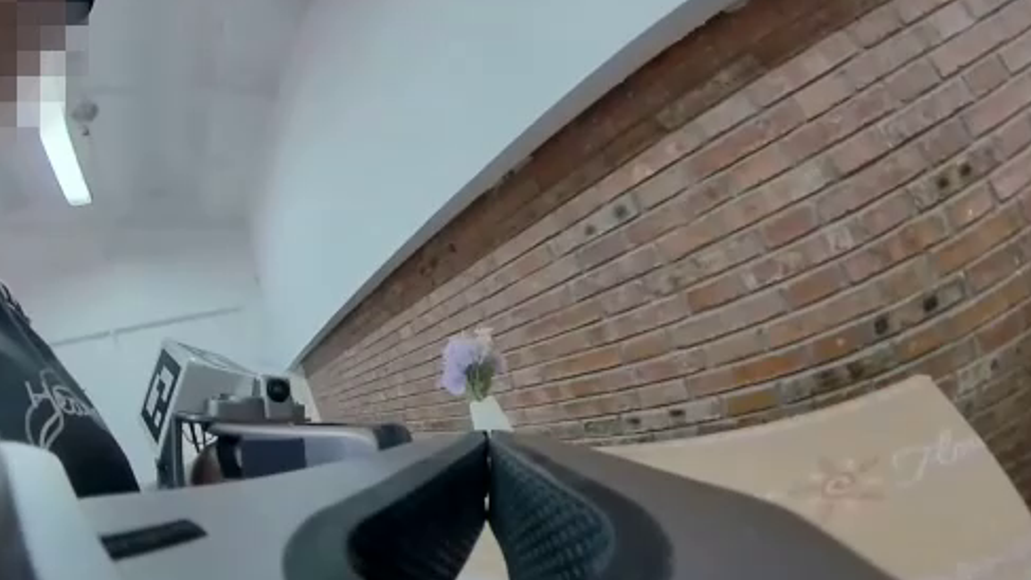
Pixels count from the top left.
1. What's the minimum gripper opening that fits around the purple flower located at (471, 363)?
10.9 cm.
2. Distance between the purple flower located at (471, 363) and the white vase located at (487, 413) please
11.1 cm.
